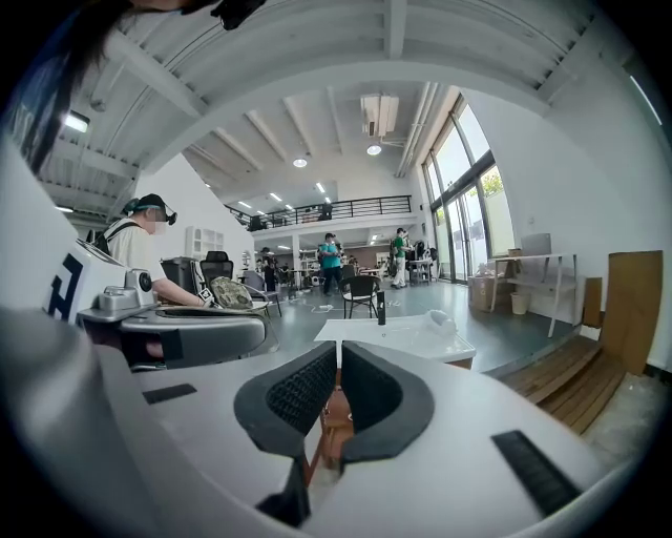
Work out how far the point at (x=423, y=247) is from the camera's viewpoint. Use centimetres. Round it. 512 centimetres
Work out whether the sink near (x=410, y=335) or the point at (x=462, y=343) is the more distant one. The sink near (x=410, y=335)
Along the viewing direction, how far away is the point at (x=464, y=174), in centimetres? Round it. 281 centimetres
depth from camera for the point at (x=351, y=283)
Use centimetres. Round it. 178 centimetres
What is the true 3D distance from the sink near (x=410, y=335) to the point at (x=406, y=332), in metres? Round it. 0.03 metres
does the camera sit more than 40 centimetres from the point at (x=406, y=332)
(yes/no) Yes
